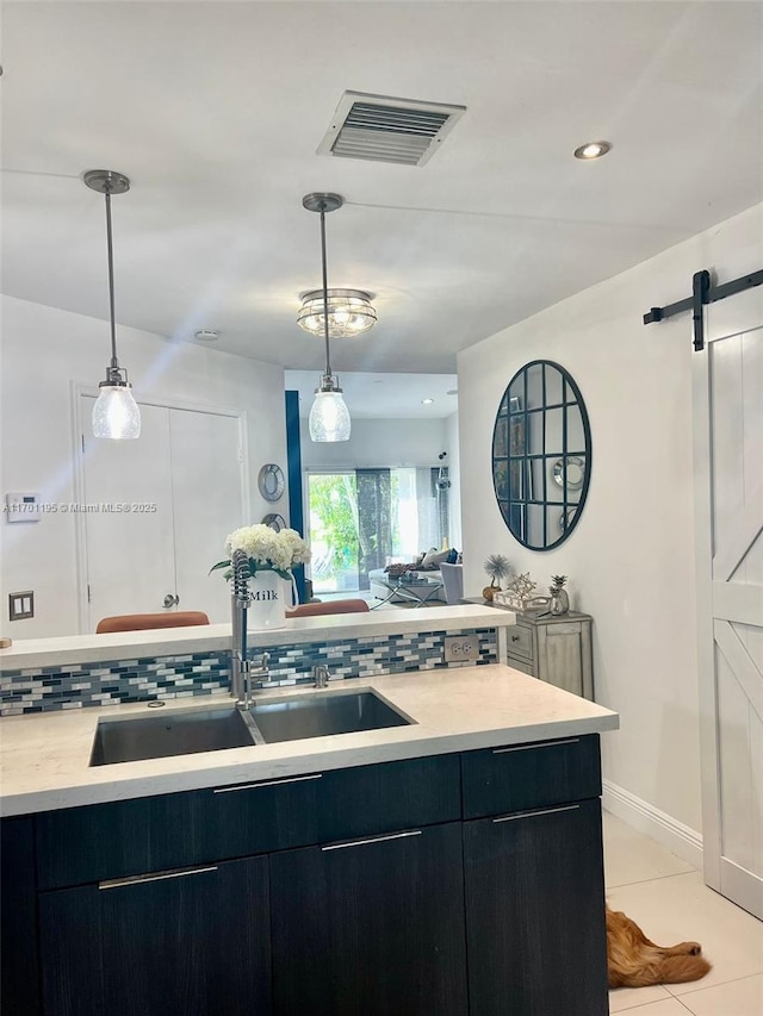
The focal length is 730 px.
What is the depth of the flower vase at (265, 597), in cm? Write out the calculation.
Endpoints: (269, 570), (267, 630)
Real size: about 19.1 cm
Apparent size = sqrt((269 - 267)^2 + (630 - 570)^2) = 60 px
Depth = focal length * real size / apparent size = 730 * 19.1 / 60 = 232.4 cm
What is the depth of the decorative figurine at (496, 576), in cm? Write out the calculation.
Endpoints: (507, 558), (483, 598)
Real size: about 28.2 cm
Apparent size = sqrt((507 - 483)^2 + (598 - 558)^2) = 47 px
Depth = focal length * real size / apparent size = 730 * 28.2 / 47 = 438.0 cm
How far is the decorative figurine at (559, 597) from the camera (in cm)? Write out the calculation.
Endpoints: (557, 575), (560, 615)
Real size: about 20.1 cm
Apparent size = sqrt((560 - 557)^2 + (615 - 575)^2) = 40 px
Depth = focal length * real size / apparent size = 730 * 20.1 / 40 = 366.8 cm
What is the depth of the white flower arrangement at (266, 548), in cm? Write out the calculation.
Endpoints: (212, 565), (309, 561)
Real size: about 30.0 cm
Apparent size = sqrt((309 - 212)^2 + (565 - 561)^2) = 97 px
Depth = focal length * real size / apparent size = 730 * 30.0 / 97 = 225.8 cm
